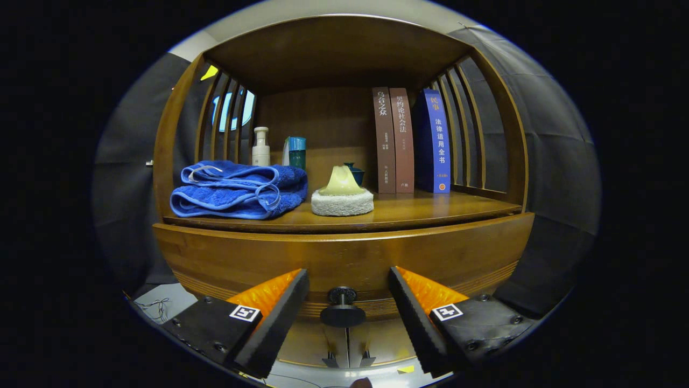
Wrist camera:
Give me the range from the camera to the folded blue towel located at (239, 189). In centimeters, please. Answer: 17.4 cm
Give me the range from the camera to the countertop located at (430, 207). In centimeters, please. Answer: 20.7 cm
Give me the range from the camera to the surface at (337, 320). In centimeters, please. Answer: 9.6 cm
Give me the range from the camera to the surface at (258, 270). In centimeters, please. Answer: 12.7 cm
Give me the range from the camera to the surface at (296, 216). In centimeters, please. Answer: 18.7 cm
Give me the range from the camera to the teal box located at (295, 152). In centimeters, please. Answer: 35.9 cm
